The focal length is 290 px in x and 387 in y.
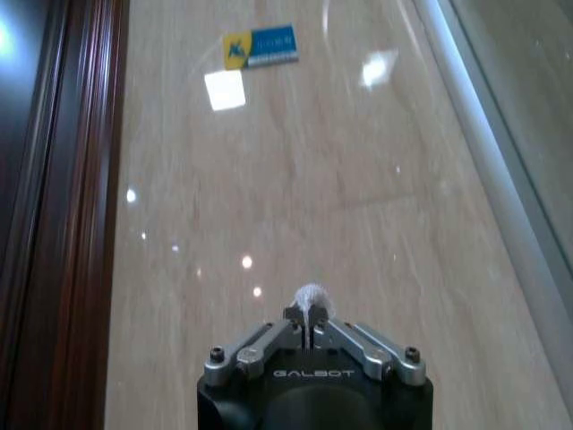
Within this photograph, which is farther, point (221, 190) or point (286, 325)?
point (221, 190)

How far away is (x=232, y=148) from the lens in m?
0.474

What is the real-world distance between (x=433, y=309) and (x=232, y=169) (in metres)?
0.337

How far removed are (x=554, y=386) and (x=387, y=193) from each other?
0.283m

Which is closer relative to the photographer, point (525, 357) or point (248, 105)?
point (525, 357)

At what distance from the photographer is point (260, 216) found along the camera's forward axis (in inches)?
17.29

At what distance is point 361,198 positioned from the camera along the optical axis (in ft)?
1.481

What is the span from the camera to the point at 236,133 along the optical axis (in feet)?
1.583

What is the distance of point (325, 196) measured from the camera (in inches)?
17.80

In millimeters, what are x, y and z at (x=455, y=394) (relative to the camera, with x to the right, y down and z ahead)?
(214, 171, 369)

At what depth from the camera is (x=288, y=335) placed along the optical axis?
0.549 ft

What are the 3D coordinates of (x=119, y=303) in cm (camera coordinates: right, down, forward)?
(-23.7, 8.8, 39.8)

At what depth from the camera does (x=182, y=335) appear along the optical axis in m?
0.386

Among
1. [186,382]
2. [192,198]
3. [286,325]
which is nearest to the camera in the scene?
[286,325]

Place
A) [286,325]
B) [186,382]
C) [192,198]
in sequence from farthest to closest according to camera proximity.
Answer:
[192,198], [186,382], [286,325]

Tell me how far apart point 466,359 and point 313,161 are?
302 mm

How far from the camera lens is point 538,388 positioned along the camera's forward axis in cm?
37.3

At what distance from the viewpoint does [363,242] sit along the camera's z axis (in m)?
0.430

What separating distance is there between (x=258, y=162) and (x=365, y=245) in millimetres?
195

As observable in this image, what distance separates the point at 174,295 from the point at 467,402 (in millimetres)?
404

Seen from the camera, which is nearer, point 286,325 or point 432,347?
point 286,325

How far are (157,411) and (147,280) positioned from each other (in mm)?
130

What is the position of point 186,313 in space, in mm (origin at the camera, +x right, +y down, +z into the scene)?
(-142, 98, 394)
